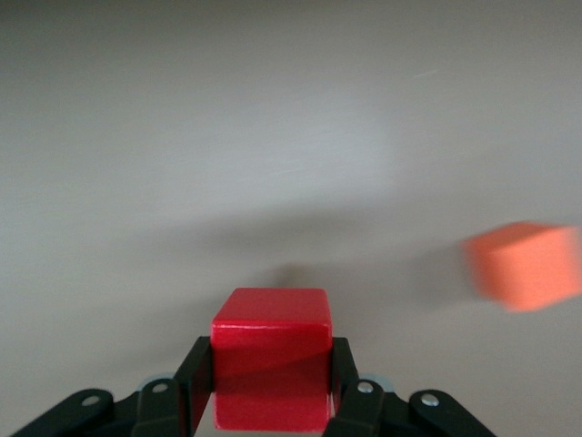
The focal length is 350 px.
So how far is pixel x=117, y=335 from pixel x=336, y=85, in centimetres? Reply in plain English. The straight-line distance between pixel x=117, y=335 and pixel x=336, y=85 is 26.8 centimetres.
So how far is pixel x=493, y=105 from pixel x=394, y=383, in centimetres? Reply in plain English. The straight-line distance between pixel x=493, y=105 and pixel x=394, y=383 is 24.3 centimetres.
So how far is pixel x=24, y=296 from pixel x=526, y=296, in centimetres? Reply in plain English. The straight-line distance between pixel x=24, y=296 and pixel x=526, y=296 is 38.4 centimetres.
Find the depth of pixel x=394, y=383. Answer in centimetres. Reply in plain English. The estimated depth of pixel x=394, y=383 from the camera is 29.8 centimetres.
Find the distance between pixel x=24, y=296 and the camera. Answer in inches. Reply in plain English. Pixel x=24, y=296 is at a depth of 11.2 inches.
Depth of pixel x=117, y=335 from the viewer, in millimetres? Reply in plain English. Along the camera's viewing axis, pixel x=117, y=335 is 288 millimetres out.
